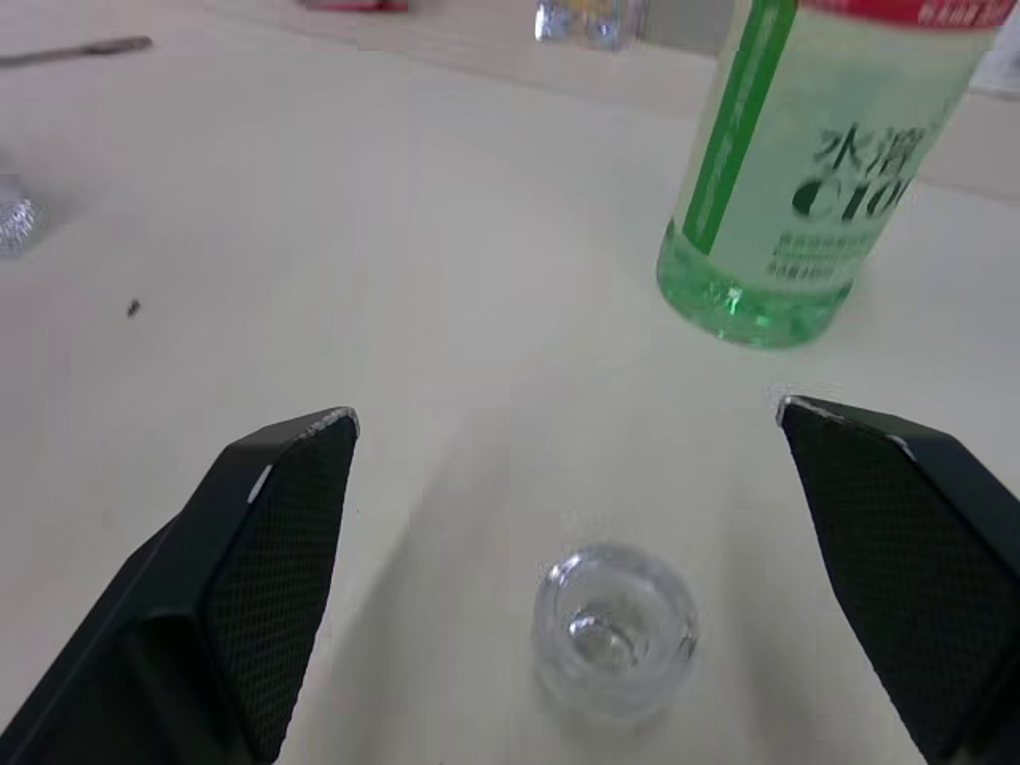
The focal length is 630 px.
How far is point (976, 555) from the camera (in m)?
0.062
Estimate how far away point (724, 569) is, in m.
0.138
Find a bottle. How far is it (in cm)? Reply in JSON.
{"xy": [834, 91], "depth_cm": 14.8}
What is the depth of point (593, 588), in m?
0.134
